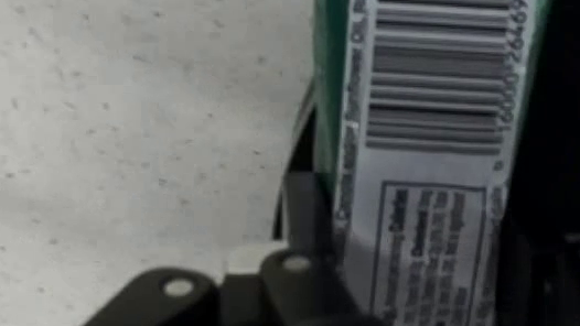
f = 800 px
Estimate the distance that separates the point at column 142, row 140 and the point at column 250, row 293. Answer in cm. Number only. 17.9
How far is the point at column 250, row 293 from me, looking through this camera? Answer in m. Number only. 0.128
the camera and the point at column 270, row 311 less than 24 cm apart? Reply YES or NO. YES
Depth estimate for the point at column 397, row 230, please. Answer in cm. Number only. 15.3
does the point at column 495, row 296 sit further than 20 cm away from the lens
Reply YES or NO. NO
